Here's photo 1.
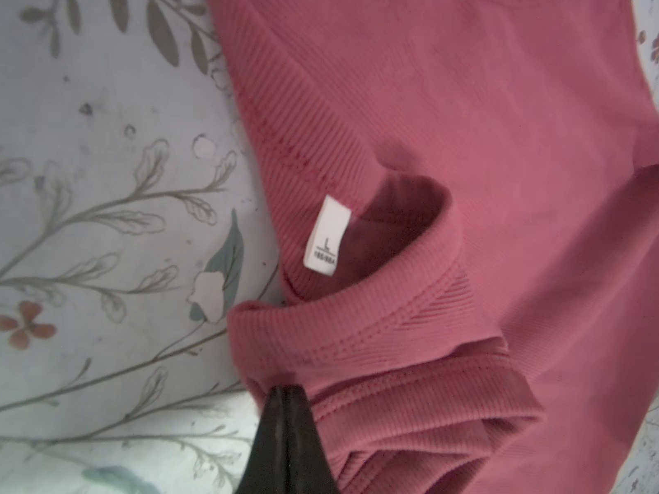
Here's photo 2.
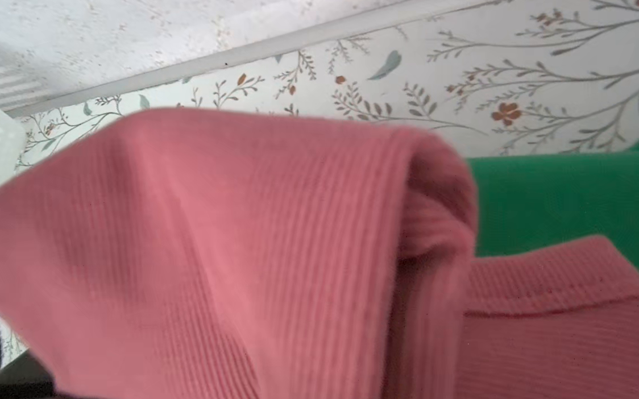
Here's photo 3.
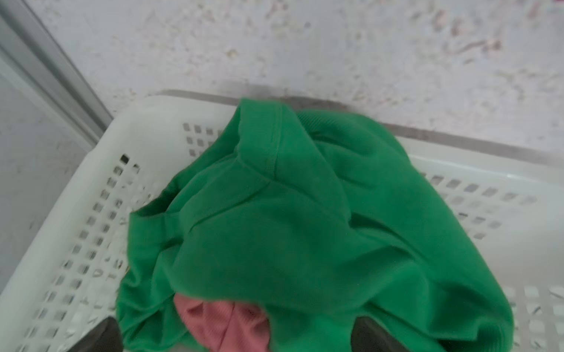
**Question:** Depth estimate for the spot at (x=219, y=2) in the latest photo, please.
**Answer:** Maybe 150 mm.

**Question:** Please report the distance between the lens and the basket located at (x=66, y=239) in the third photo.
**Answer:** The depth is 146 mm.

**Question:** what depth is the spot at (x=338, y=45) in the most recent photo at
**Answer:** About 163 mm from the camera.

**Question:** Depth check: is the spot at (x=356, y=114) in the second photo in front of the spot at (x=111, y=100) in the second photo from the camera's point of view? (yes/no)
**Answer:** Yes

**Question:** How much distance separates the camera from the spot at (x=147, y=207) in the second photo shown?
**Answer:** It's 101 mm away.

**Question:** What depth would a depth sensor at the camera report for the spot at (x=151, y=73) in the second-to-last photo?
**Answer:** The depth is 440 mm.

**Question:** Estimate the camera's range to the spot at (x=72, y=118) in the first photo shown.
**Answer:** About 59 mm from the camera.

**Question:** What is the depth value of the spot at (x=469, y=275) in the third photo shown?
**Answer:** Depth: 171 mm.

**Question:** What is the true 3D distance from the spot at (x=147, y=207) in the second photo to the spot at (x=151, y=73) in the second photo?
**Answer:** About 390 mm.

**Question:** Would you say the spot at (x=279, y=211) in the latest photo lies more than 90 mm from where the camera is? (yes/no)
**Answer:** Yes

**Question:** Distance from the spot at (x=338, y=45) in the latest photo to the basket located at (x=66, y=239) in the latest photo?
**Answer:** Estimated: 212 mm.

